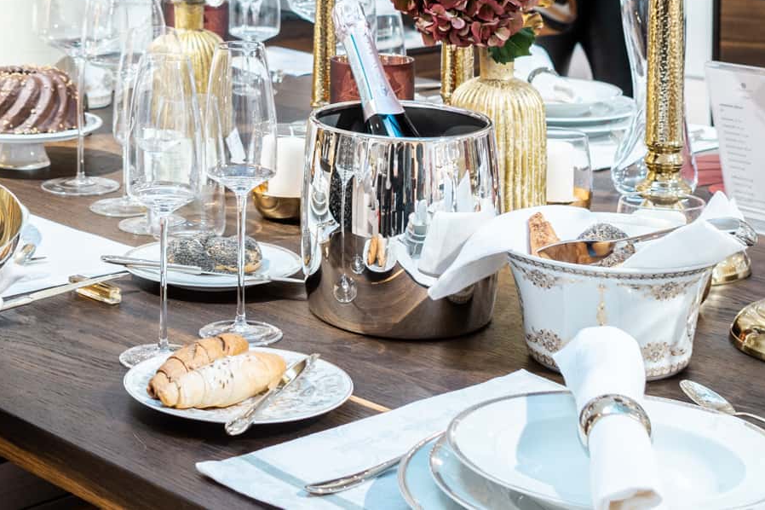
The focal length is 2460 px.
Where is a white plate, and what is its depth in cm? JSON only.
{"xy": [281, 408], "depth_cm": 188.5}
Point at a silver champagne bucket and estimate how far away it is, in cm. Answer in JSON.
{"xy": [395, 220], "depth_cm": 205.8}
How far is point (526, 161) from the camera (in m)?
2.28
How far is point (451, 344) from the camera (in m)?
2.06
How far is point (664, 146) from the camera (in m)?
2.24
